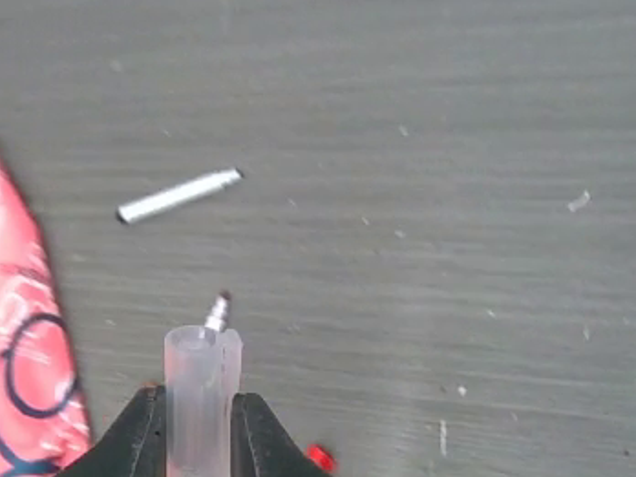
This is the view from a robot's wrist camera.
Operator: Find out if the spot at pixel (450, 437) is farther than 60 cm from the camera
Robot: No.
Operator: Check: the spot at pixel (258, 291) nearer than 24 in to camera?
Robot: Yes.
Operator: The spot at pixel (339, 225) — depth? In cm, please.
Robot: Approximately 41.3 cm.
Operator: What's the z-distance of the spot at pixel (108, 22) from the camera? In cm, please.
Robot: Approximately 53.2 cm.
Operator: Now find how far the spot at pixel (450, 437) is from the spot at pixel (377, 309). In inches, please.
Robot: Approximately 3.0 in.
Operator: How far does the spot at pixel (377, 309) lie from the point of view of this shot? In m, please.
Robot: Approximately 0.387 m.
